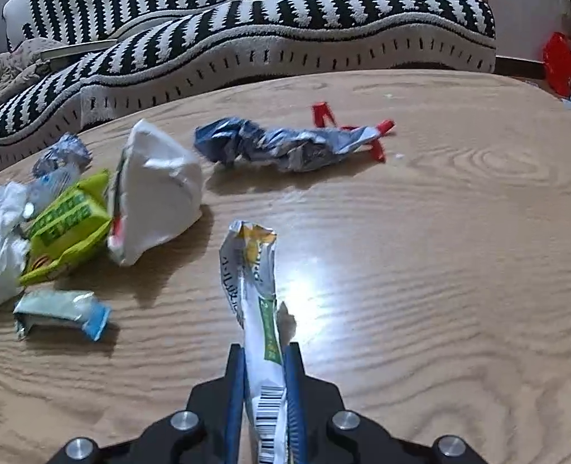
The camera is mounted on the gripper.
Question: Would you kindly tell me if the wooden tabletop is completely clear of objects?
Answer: No, there are several wrappers and crumpled items on the tabletop.

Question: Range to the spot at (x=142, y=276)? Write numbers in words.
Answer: Nineteen centimetres.

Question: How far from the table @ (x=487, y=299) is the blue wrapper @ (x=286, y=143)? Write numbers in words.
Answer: Sixteen centimetres.

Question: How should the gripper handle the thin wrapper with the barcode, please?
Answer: Please hold it with a light, steady grip, as it looks thin and could easily tear or crush.

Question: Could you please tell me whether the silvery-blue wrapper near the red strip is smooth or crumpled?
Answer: The silvery-blue wrapper is crumpled.

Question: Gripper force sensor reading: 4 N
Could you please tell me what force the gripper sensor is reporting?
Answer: The gripper force sensor is reporting 4 N.

